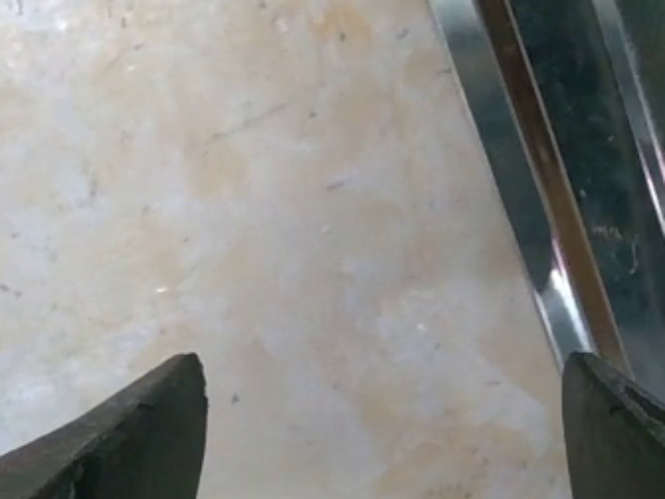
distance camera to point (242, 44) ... 219 millimetres
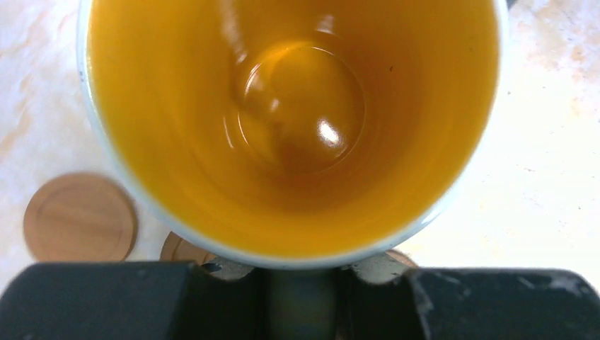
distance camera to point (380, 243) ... 69 millimetres
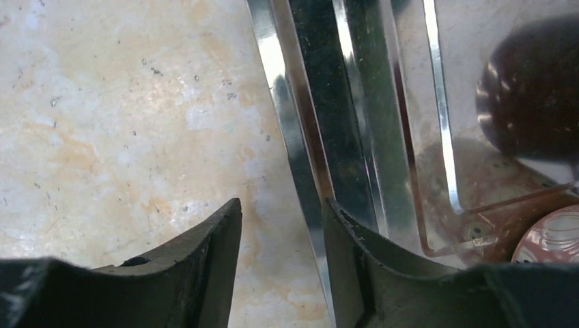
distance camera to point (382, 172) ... 165 millimetres
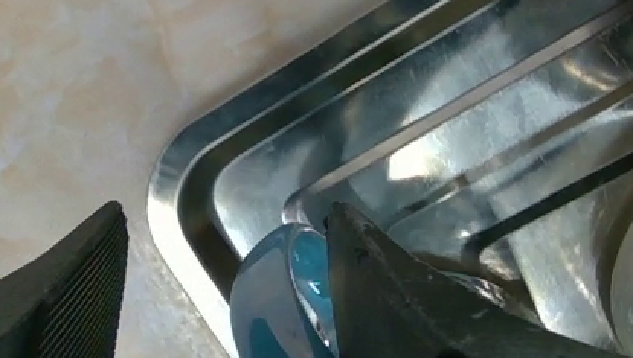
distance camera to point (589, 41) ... 217 millimetres
